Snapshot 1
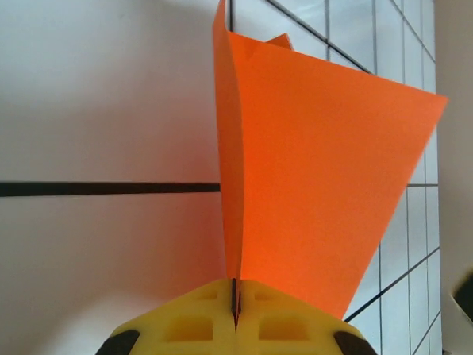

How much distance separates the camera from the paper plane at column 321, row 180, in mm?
110mm.
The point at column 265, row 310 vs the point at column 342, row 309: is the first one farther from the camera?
Nope.
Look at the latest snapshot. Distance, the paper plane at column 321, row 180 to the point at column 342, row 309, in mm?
61mm.
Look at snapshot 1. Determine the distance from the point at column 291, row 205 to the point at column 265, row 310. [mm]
47mm.
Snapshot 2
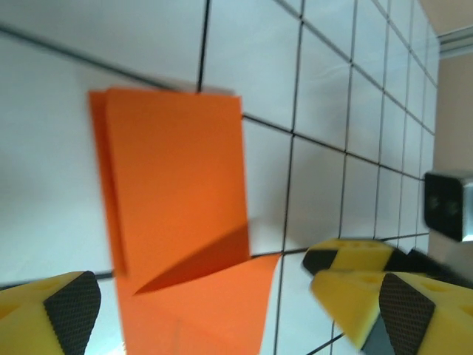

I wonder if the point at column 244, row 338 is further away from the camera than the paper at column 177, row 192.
Yep.
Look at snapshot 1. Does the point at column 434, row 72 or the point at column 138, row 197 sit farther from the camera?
The point at column 434, row 72.
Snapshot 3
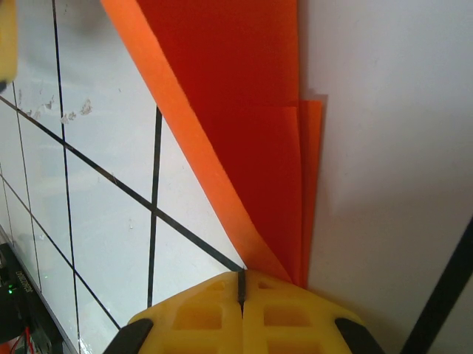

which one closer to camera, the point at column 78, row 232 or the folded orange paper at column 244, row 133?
The folded orange paper at column 244, row 133.
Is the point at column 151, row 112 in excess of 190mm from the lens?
Nope.
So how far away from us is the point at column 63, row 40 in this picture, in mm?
155mm.
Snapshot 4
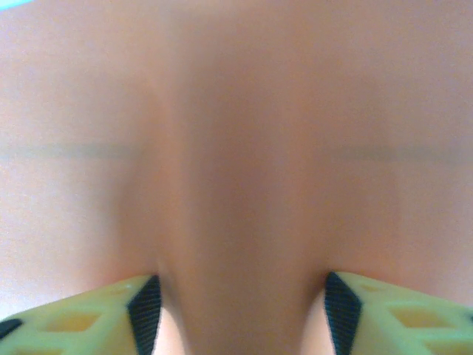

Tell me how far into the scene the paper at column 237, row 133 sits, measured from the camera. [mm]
79mm.
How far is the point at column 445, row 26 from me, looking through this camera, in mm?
70mm.
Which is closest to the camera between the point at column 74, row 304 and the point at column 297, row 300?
The point at column 74, row 304.
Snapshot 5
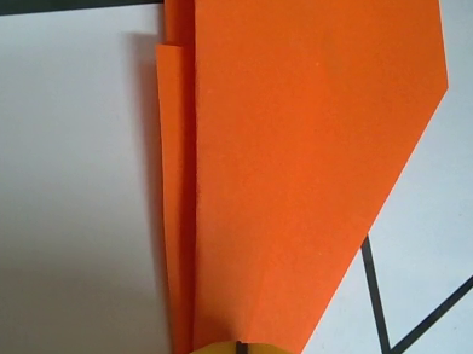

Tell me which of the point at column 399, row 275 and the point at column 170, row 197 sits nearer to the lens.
The point at column 170, row 197.
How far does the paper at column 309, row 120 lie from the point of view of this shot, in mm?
111mm.
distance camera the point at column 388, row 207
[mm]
131mm.
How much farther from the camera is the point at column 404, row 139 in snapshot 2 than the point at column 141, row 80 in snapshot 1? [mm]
348mm.
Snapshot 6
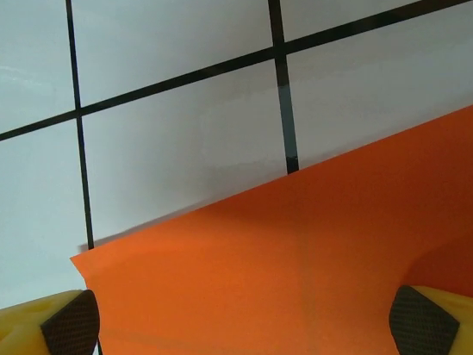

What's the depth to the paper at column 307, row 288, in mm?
105mm.
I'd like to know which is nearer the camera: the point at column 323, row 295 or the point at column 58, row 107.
The point at column 323, row 295.
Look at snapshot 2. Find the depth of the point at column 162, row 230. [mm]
162mm.
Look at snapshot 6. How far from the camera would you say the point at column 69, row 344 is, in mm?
80mm.
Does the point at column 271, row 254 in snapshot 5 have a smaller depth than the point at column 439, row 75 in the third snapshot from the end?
Nope.
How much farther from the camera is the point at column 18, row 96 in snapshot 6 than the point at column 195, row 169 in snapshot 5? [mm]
89mm.
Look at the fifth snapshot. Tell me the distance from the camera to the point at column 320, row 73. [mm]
113mm.
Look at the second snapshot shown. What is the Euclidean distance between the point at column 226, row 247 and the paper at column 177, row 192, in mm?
54mm.
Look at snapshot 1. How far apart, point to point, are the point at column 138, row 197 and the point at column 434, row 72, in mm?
560mm.
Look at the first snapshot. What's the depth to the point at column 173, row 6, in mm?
121mm.
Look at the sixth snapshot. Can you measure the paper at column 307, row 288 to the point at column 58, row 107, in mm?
141mm.
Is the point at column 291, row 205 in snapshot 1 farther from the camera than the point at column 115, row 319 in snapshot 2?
Nope.
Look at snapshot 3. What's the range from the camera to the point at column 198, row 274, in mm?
114mm.
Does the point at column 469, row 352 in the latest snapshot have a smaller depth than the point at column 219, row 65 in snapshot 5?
Yep.
